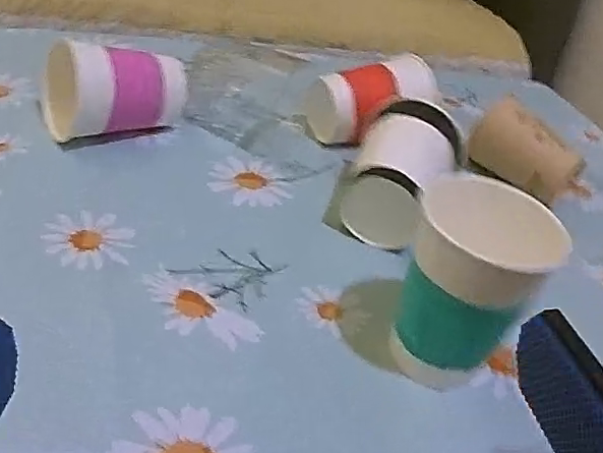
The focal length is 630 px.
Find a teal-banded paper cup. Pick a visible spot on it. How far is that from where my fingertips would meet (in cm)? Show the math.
Where the fingertips would meet: at (270, 307), depth ≈ 13.1 cm
Teal-banded paper cup: at (484, 245), depth ≈ 26.2 cm
Ahead = object depth - fingertip depth = 26.2 - 13.1 = 13.1 cm
Right of the fingertips ≈ 9.4 cm
Down from the fingertips ≈ 1.0 cm
Distance = √(ahead² + right² + down²) = √(13.1² + 9.4² + 1.0²) = 16.2 cm
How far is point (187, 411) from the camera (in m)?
0.258
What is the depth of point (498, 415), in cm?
28.2
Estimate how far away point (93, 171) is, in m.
0.411
